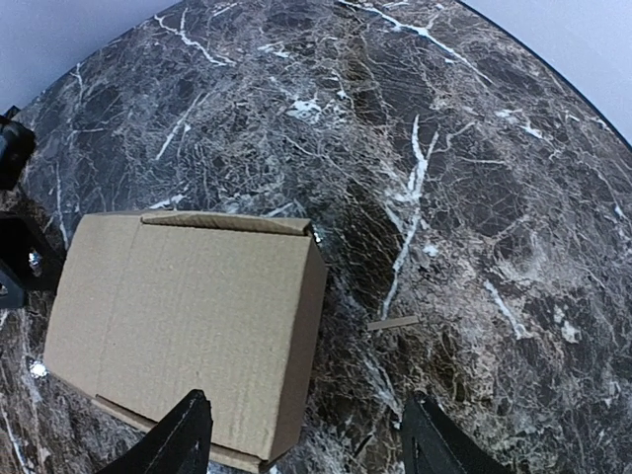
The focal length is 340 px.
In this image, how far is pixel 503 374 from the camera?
0.16 meters

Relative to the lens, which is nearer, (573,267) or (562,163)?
(573,267)

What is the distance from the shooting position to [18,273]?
21.8 cm

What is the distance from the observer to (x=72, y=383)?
0.15 meters

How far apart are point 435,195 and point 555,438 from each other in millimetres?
179

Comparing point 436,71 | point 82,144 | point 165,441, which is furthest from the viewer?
point 82,144

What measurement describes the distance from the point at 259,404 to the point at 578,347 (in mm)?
192

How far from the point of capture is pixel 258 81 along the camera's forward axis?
0.30 m

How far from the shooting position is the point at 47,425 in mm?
199

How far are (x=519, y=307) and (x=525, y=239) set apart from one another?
0.05 metres

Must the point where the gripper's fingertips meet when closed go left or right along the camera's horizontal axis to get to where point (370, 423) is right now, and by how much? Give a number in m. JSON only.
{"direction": "right", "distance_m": 0.036}

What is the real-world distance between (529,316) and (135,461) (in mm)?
210

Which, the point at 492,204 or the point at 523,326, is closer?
the point at 523,326

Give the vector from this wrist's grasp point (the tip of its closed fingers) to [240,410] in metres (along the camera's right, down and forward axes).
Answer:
(-0.029, 0.021, 0.035)

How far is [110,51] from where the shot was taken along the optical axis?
42.9 cm

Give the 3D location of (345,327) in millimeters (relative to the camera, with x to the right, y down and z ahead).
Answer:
(23, 53, 195)

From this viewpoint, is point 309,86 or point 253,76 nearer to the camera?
point 309,86

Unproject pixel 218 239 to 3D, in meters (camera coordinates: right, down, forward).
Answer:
(-0.044, 0.001, 0.164)

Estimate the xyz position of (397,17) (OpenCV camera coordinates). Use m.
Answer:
(0.101, -0.245, 0.312)

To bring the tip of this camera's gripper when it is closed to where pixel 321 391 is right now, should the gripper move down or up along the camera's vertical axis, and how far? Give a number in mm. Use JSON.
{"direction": "down", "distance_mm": 37}

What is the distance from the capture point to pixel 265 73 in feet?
1.00

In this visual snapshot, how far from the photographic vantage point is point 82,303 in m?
0.17

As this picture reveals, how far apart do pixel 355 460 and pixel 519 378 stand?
4.22 inches

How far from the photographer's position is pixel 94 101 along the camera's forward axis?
0.37m

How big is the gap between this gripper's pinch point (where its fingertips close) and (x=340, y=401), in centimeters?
9.6

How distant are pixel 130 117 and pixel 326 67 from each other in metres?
0.22

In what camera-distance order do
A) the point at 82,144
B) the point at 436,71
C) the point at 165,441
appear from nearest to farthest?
the point at 165,441 < the point at 436,71 < the point at 82,144
